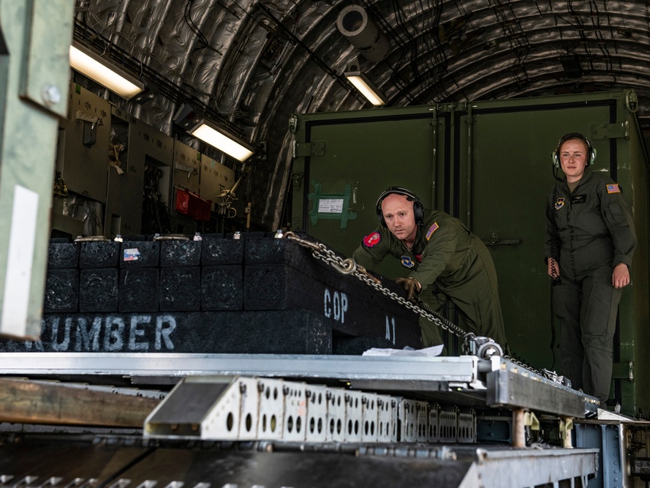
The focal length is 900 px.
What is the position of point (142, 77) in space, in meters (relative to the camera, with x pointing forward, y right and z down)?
(8.79, -1.79, -1.62)

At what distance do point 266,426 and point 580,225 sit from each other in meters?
4.82

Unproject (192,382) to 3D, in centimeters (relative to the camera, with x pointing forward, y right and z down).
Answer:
(211, -31, 32)

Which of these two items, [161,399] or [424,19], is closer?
[161,399]

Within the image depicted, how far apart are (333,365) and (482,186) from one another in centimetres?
525

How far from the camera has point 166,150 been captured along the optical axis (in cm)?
963

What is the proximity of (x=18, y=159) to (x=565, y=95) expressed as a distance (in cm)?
664

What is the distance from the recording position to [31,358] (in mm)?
3165

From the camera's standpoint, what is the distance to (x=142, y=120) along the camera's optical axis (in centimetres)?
934

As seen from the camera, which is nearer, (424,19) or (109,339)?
(109,339)

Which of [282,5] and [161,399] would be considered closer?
[161,399]

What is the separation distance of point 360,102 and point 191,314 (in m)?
9.33

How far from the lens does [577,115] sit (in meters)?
7.50

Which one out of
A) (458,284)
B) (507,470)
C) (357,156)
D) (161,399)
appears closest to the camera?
(507,470)

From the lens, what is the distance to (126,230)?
9.11m

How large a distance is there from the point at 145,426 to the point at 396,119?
640 centimetres

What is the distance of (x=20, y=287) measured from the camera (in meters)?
1.68

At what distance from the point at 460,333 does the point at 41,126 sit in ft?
8.37

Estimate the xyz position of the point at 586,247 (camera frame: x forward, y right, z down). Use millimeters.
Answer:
(6584, 1906, 27)

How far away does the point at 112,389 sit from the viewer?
9.81 ft

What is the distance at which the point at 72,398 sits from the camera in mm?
2331

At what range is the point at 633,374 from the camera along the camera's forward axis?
266 inches

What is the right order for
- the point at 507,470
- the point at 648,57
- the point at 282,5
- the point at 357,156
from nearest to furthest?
the point at 507,470, the point at 357,156, the point at 282,5, the point at 648,57
